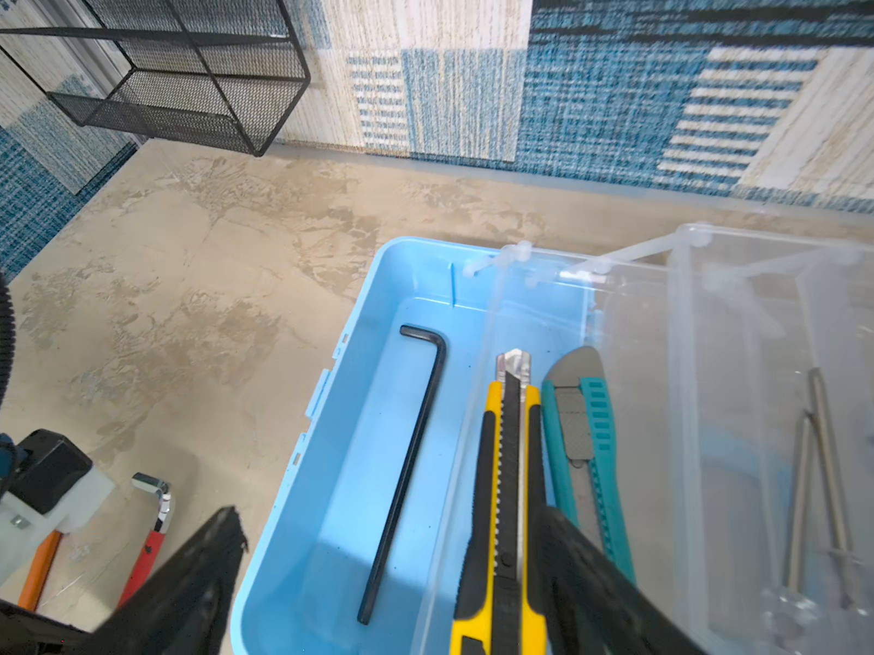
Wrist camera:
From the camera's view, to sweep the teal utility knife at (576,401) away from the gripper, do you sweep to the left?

no

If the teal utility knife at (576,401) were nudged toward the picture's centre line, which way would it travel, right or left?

left

